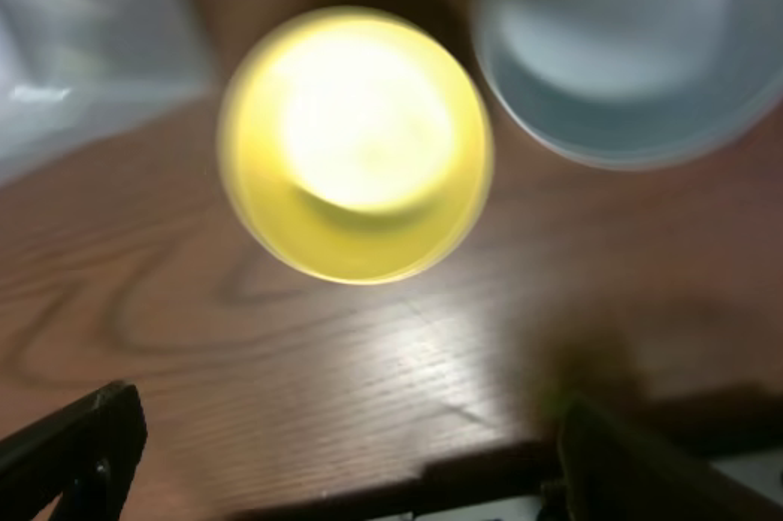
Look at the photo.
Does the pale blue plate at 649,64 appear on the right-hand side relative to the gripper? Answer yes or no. yes
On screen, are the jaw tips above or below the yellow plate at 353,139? below
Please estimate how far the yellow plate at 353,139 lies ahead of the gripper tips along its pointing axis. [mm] 191 millimeters
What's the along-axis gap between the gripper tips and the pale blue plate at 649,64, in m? 0.170 meters
